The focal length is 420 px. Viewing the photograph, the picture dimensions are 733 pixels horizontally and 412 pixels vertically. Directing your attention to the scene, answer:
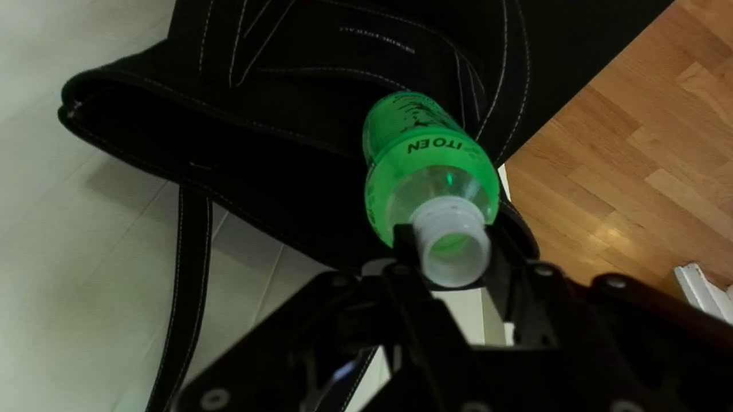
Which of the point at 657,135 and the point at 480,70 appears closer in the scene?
the point at 480,70

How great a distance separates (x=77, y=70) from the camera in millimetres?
567

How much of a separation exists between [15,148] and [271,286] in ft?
1.03

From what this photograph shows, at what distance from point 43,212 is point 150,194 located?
102 mm

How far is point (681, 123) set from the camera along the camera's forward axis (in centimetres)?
105.6

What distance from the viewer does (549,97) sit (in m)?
0.61

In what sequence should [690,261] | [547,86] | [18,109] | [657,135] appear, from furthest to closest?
[690,261]
[657,135]
[547,86]
[18,109]

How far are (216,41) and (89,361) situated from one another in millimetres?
297

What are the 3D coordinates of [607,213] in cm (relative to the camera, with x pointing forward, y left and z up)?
(126.2, -71.5, -1.9)

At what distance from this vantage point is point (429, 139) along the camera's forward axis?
18.7 cm

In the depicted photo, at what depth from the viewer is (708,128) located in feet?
3.46

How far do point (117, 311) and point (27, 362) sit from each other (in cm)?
7.5

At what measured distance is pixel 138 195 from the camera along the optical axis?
486 mm

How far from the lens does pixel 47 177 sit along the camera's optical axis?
45.2cm

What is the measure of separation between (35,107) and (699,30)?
1221 mm

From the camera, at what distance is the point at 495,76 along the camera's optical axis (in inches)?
13.61

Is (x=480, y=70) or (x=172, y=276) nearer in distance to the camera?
(x=172, y=276)

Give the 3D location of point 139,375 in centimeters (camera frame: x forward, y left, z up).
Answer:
(38.3, 20.9, -15.3)

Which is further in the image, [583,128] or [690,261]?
[690,261]

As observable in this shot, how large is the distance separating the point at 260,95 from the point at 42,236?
0.874 ft

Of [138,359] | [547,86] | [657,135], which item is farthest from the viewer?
[657,135]

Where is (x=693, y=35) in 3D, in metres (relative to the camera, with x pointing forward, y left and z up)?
(0.926, -0.712, 0.378)

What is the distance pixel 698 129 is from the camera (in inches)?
41.70
